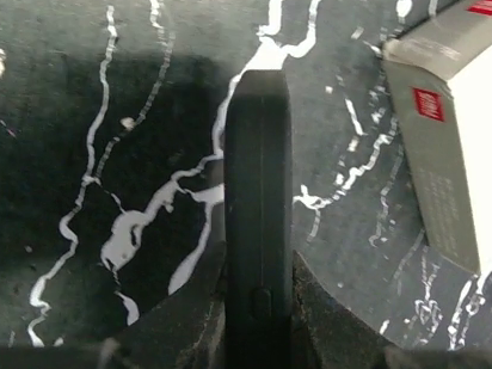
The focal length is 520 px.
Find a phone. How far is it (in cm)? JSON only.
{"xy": [260, 180], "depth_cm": 8.8}
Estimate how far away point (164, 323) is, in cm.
8.9
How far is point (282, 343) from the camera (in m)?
0.091
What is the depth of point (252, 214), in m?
0.089
